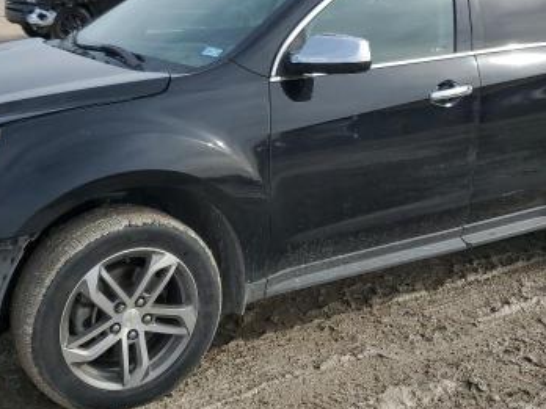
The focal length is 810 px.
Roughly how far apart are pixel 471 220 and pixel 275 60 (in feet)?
4.52

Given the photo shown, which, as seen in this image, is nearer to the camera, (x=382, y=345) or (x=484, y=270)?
(x=382, y=345)

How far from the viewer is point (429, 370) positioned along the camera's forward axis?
3.55 meters

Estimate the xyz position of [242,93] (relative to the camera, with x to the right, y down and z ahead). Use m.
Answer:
(-0.12, -0.45, 3.21)

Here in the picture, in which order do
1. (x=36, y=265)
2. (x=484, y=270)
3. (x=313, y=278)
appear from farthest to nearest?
(x=484, y=270) > (x=313, y=278) > (x=36, y=265)

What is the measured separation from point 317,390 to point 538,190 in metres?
1.69

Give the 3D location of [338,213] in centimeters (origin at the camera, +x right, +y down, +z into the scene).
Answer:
(28, 4, 351)

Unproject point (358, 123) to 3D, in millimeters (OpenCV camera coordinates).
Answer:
(365, -349, 3436)

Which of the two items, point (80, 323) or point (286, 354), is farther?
point (286, 354)

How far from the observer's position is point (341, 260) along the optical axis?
11.9ft

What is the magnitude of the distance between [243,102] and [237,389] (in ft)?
3.89

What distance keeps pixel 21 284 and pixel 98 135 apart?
60 cm

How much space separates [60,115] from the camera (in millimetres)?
2898

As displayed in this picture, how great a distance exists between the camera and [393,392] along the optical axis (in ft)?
11.1

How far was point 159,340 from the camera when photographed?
325 cm

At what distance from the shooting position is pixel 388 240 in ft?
12.2

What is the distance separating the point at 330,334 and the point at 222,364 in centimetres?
57

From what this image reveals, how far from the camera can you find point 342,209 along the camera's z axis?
11.5ft

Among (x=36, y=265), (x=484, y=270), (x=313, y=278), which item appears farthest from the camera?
(x=484, y=270)

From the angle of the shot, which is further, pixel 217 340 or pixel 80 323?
pixel 217 340

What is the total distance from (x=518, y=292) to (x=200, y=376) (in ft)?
6.15

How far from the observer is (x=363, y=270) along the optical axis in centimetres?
367

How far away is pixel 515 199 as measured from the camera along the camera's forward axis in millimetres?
4133
